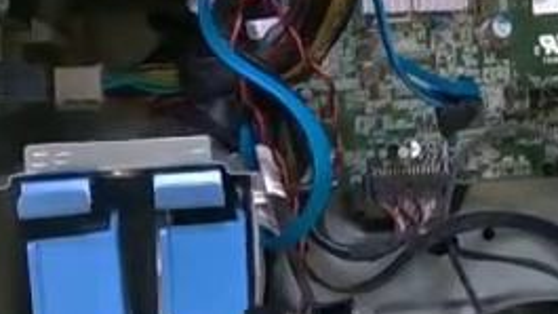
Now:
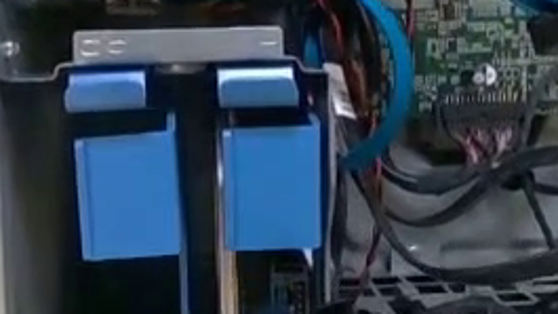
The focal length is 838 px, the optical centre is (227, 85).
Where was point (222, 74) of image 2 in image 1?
[157, 180]
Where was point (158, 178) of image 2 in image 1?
[103, 273]
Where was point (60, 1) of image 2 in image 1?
[12, 108]
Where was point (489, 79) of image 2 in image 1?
[413, 152]
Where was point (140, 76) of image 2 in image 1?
[84, 184]
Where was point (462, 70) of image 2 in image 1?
[388, 145]
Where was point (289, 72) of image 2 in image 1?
[217, 176]
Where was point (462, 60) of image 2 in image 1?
[388, 135]
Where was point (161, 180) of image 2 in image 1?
[105, 274]
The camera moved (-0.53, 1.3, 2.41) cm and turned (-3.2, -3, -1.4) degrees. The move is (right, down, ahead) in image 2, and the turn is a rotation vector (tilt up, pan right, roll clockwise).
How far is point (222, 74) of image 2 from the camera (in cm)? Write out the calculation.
In image 1: (157, 180)
Lens distortion: small
With the camera's turn undone = (157, 180) rotated by (3.2, 3, 1.4) degrees = (200, 131)
Parallax in y = 131 - 74 = 57 px
Pixels from centre = 131 - 85 = 46 px
Depth = (focal length × move down - pixels from centre × move ahead) / parallax = (838 × 1.3 - 46 × 2.41) / 57 = (1089.4 - 110.86) / 57 = 978.54 / 57 = 17.2 cm
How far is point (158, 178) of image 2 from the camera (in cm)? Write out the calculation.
In image 1: (103, 273)
Lens distortion: small
With the camera's turn undone = (103, 273) rotated by (3.2, 3, 1.4) degrees = (145, 221)
Parallax in y = 221 - 178 = 43 px
Pixels from centre = 221 - 85 = 136 px
Depth = (focal length × move down - pixels from centre × move ahead) / parallax = (838 × 1.3 - 136 × 2.41) / 43 = (1089.4 - 327.76) / 43 = 761.64 / 43 = 17.7 cm
